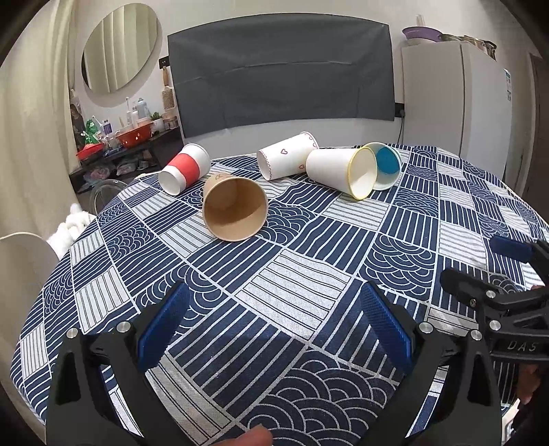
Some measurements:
Along the horizontal axis of the image, is the blue-and-white patterned cloth near [275, 344] left or right of the red-banded cup near [191, 163]? Format: JSON
=> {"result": "right"}
Along the camera's depth axis, is the blue-and-white patterned cloth near [275, 344] closer or farther than the heart-print cup near [284, 158]? Format: JSON
=> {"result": "closer"}
Toward the red-banded cup near [191, 163]: must the heart-print cup near [284, 158] shift left or right in the frame? Format: JSON
=> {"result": "left"}
